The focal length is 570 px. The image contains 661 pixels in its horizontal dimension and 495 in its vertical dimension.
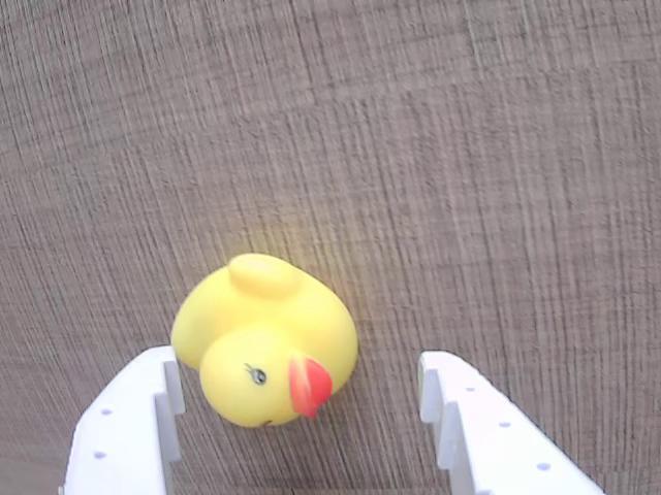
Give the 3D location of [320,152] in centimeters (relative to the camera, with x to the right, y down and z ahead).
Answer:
(-0.9, -1.7, 10.4)

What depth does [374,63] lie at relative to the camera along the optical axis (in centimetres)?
9.5

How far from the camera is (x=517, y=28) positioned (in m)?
0.09

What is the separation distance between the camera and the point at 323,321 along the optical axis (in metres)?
0.11

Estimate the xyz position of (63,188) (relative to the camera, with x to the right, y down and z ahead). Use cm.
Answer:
(-7.3, -1.3, 11.6)

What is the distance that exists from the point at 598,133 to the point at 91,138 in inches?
4.12

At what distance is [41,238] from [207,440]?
69 mm

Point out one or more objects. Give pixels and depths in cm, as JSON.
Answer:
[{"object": "duck", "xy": [264, 341], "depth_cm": 10.2}]

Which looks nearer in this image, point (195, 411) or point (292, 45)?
point (292, 45)

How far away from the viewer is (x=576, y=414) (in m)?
0.12

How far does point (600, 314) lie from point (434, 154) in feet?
0.15

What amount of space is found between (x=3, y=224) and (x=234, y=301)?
79 millimetres

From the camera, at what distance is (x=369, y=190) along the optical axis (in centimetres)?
10.5

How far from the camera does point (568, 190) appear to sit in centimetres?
9.8

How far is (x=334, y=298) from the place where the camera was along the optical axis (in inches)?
4.30

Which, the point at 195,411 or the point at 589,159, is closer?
the point at 589,159

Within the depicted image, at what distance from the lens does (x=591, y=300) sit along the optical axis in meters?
0.10
